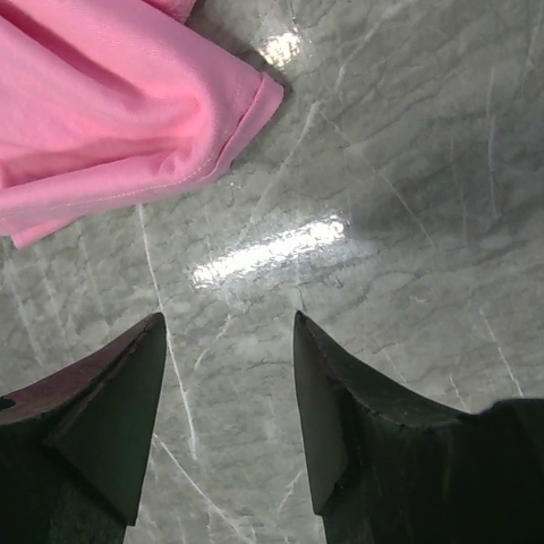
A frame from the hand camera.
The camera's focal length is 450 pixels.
how far the pink cloth at (84, 107) from gripper fingers
Use cm. 9.4 centimeters
